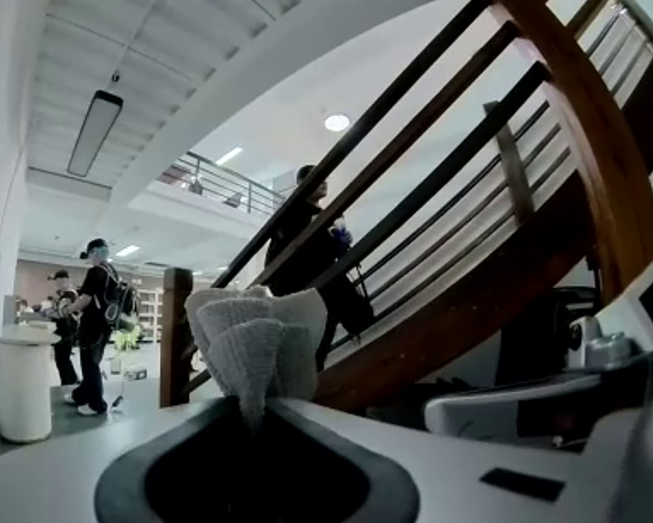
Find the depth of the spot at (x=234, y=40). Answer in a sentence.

Looking through the camera, the spot at (x=234, y=40) is about 1.24 m away.

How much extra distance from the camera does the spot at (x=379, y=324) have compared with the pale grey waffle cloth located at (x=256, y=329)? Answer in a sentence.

How much farther the spot at (x=379, y=324) is than the pale grey waffle cloth located at (x=256, y=329) from the camera: 2.17 m.

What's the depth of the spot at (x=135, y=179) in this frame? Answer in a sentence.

From the lens, the spot at (x=135, y=179) is about 2.29 m away.

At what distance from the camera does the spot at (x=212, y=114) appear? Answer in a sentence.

The range from the camera to the spot at (x=212, y=114) is 1.62 m.

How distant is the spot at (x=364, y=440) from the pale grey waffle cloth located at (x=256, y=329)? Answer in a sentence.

The Euclidean distance from the pale grey waffle cloth located at (x=256, y=329) to the spot at (x=364, y=440) measures 0.06 m.

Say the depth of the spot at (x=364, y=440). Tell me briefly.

The depth of the spot at (x=364, y=440) is 0.07 m.

